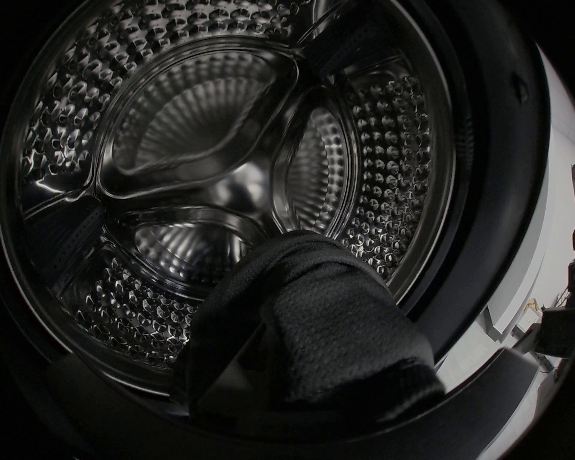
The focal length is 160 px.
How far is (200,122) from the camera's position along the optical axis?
0.182 m

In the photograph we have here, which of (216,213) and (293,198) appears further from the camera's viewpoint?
(293,198)

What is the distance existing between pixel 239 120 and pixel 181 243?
0.227 meters

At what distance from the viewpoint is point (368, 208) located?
302 millimetres

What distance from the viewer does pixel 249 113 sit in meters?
0.196

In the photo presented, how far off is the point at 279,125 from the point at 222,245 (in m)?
0.225

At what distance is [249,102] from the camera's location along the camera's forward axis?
192 mm

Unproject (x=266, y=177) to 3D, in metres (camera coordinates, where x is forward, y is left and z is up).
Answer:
(0.236, 0.033, 0.081)

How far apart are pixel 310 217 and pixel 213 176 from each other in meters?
0.210

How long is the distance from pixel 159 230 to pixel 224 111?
8.57 inches

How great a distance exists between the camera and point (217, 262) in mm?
281

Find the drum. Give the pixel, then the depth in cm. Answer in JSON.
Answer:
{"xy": [197, 119], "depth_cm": 17.9}

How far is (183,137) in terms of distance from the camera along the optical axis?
0.179 meters

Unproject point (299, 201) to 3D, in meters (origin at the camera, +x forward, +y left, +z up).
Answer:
(0.301, -0.025, 0.054)

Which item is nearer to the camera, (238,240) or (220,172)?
(220,172)

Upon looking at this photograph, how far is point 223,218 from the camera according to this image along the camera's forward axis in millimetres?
241

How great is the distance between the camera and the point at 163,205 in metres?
0.201
